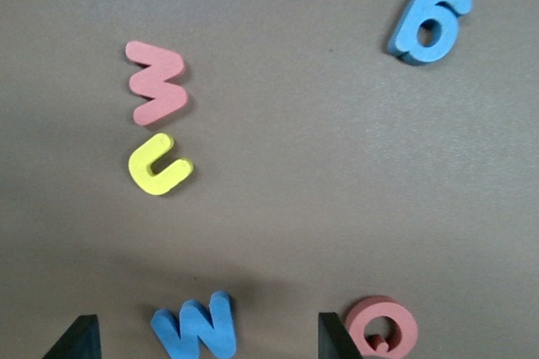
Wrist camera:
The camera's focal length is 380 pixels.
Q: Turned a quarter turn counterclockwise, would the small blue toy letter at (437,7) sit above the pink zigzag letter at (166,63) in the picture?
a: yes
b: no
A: a: yes
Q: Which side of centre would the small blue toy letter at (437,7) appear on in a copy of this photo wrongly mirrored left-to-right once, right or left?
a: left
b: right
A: a: left
